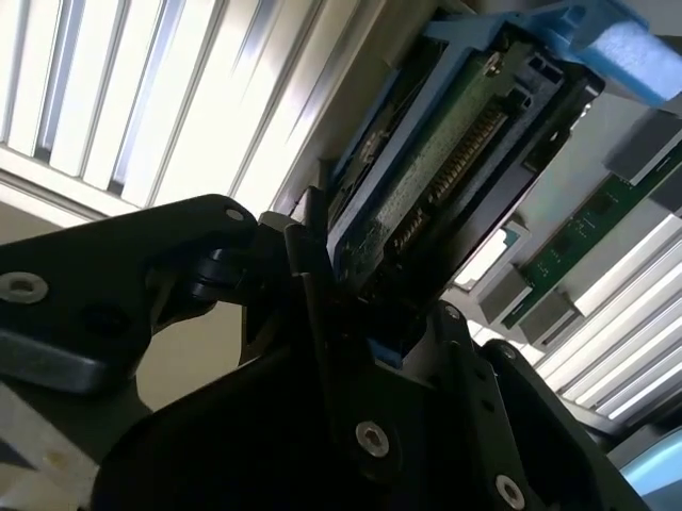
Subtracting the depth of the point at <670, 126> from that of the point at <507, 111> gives -4.8 in.
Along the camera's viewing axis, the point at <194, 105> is 8.8 in out.
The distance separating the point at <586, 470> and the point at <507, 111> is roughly 2.8 in.
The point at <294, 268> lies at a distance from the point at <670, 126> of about 8.1 in.
